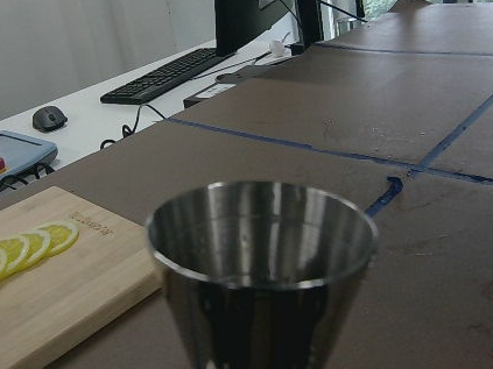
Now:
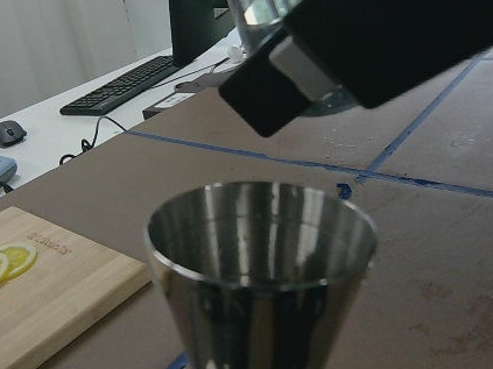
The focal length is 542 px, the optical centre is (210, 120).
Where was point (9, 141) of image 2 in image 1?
[51, 126]
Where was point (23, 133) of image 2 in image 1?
[64, 118]
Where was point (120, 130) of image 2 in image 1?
[160, 118]
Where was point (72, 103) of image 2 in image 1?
[113, 91]
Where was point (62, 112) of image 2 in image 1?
[102, 100]
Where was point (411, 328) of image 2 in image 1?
[471, 328]
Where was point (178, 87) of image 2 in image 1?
[219, 79]
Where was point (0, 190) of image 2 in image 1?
[42, 172]
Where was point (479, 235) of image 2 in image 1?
out of view
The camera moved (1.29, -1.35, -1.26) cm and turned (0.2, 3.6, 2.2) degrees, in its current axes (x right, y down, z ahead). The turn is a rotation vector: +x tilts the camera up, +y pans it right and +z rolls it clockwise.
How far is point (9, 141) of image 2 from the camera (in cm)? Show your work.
In image 1: (51, 126)
Lens distortion: small
Without the rotation = (51, 126) rotated by (-0.2, -3.6, -2.2) degrees = (14, 135)
Parallax in y = 135 - 141 = -6 px, too small to triangulate
Estimated depth ≈ 119.7 cm
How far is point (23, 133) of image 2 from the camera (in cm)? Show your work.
In image 1: (64, 118)
Lens distortion: small
Without the rotation = (64, 118) rotated by (-0.2, -3.6, -2.2) degrees = (27, 126)
Parallax in y = 126 - 133 = -7 px, too small to triangulate
Estimated depth ≈ 123.2 cm
